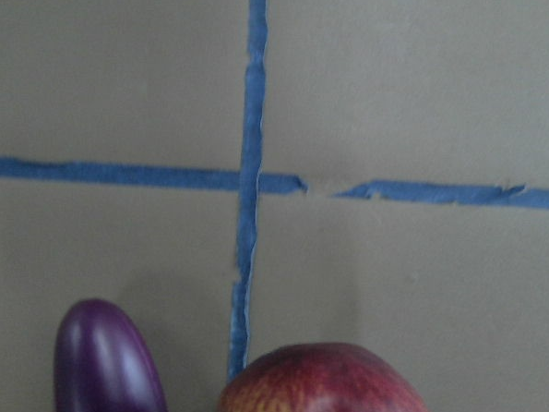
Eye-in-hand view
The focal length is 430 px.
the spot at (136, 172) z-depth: 0.20 meters
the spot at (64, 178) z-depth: 0.20 meters
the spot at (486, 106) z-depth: 0.21 meters
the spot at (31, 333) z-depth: 0.19 meters
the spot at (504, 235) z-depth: 0.21 meters
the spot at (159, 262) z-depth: 0.20 meters
